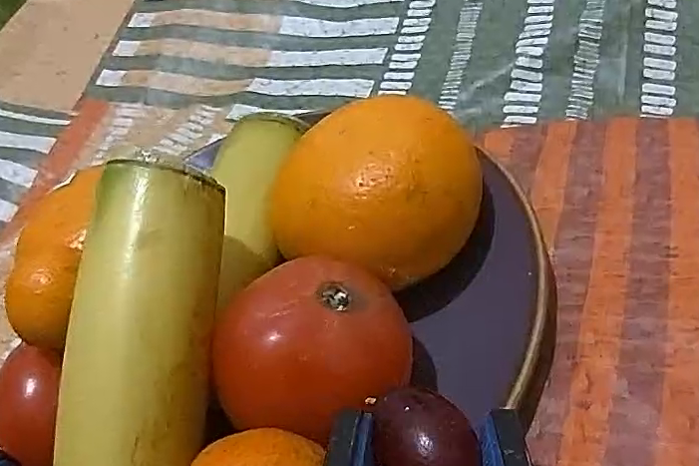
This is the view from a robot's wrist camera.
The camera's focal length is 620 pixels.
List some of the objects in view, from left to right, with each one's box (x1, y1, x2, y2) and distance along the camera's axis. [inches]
- orange fruit: [5, 167, 103, 352]; 5.7 in
- red tomato: [212, 256, 413, 445]; 5.1 in
- orange fruit: [269, 96, 483, 289]; 6.2 in

